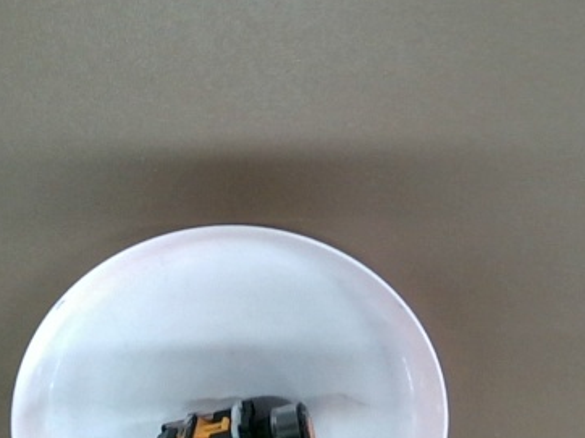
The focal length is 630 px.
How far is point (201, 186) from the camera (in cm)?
25.8
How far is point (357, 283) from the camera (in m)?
0.261
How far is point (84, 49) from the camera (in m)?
0.243
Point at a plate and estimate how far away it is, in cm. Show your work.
Location: (201, 319)
Edges: (12, 421), (446, 421)
Size in the image = 446 - 12 = 434 px
True size ~ 18.7 cm
Distance = focal length * true size / size in the image = 630 * 18.7 / 434 = 27.1 cm
